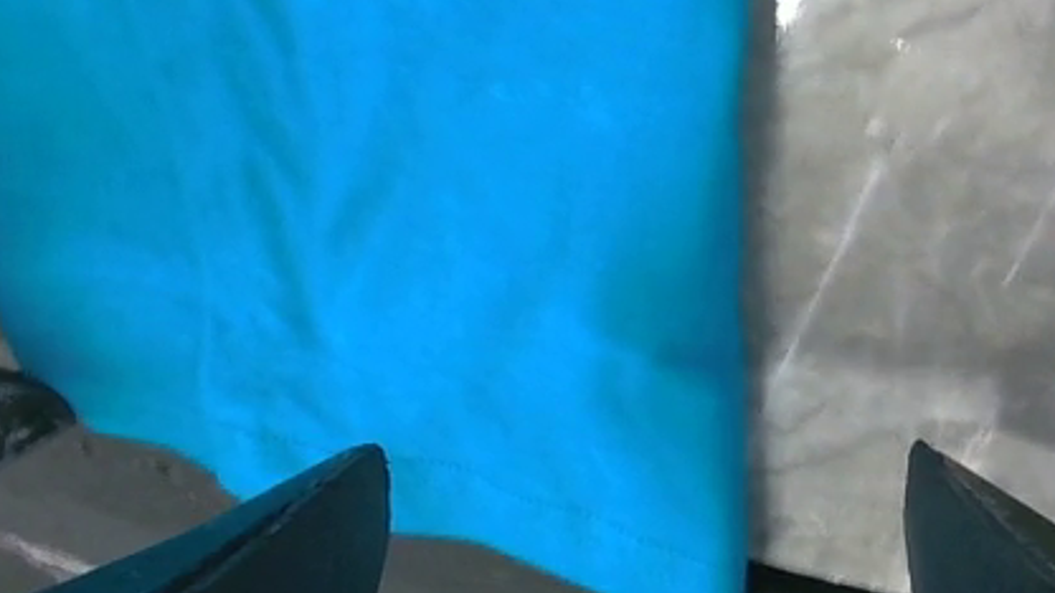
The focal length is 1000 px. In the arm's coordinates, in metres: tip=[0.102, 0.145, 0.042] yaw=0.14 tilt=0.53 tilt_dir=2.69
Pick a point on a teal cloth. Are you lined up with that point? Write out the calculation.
Teal cloth: at (315, 67)
Going straight down, the gripper lands at: (724, 367)
Offset right in the image ≈ -0.082 m
Offset up in the image ≈ 0.042 m
Image right, in the arm's axes = (cos(yaw), sin(yaw)) = (cos(0.14), sin(0.14)) = (0.990, 0.140)
Image up, in the arm's axes = (-sin(yaw), cos(yaw)) = (-0.140, 0.990)
Move = offset right × image right + offset up × image up = -0.082 × (0.990, 0.140) + 0.042 × (-0.140, 0.990) = (-0.087, 0.030) m
New position = tip + move = (0.102, 0.145) + (-0.087, 0.030) = (0.015, 0.175) m
Distance to move = √((-0.087)² + 0.030²) = 0.092 m
Lined up (within 0.02 m)? 0.092 ≥ 0.02, so no
